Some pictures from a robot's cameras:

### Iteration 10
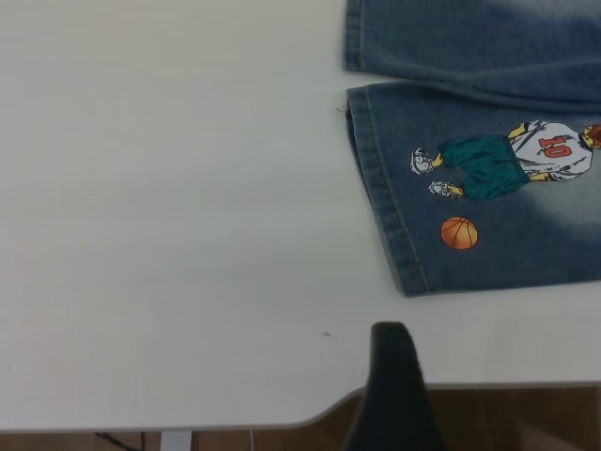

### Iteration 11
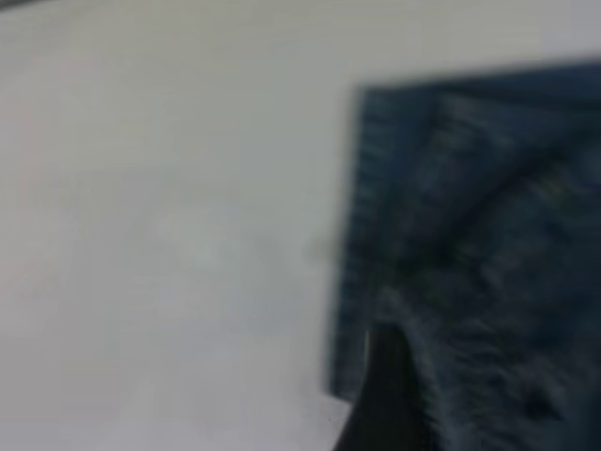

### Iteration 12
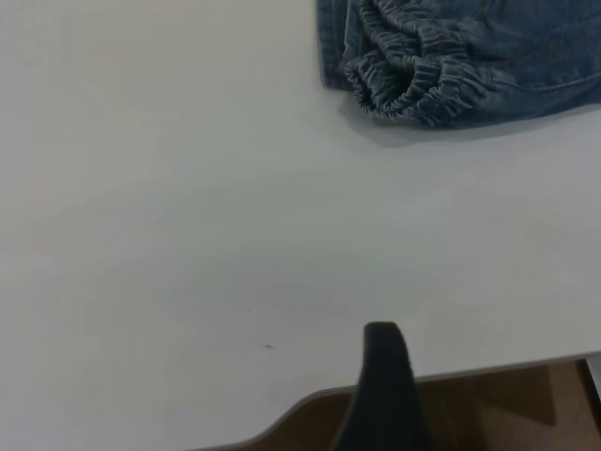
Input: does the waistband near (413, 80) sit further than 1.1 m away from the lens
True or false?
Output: false
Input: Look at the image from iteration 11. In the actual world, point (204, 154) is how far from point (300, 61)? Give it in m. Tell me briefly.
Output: That's roughly 0.075 m.
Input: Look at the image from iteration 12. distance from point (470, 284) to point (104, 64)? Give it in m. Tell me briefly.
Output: Estimated: 0.359 m.
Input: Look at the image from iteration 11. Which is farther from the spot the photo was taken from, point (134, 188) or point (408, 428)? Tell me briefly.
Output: Point (134, 188) is further.
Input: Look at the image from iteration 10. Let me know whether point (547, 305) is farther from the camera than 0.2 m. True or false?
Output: true
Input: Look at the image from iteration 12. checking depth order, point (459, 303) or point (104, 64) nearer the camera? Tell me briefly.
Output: The nearer one is point (459, 303).
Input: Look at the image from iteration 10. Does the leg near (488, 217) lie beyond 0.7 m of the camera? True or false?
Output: false
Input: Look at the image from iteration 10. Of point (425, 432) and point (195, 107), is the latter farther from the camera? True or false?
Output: true
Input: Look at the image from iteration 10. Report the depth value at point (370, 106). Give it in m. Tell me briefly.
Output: It's about 0.477 m away.
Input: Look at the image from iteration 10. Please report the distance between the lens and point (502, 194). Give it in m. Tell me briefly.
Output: Approximately 0.436 m.
